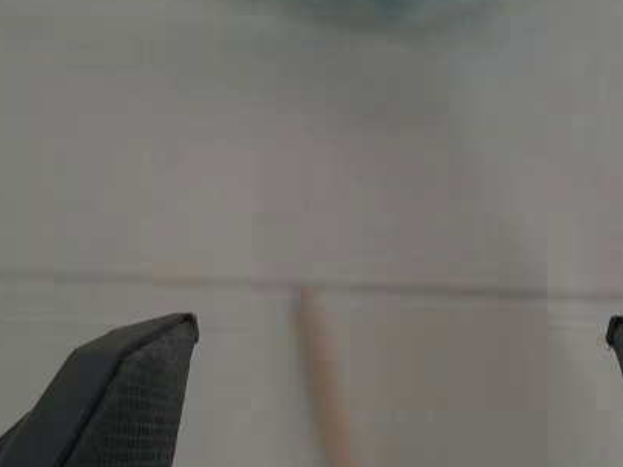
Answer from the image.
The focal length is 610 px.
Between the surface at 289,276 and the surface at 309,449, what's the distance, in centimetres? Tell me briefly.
About 7.6 cm, straight-line.
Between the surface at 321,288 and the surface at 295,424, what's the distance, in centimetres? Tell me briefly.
About 6.1 cm, straight-line.
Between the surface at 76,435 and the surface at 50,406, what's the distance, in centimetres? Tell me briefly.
About 0.7 cm, straight-line.
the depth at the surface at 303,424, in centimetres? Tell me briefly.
Maybe 21.7 cm.
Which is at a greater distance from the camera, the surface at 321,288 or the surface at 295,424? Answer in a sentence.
The surface at 321,288 is deeper.
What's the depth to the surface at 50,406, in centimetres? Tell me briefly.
Depth: 6.8 cm.
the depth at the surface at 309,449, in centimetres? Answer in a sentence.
That's 21.1 cm.
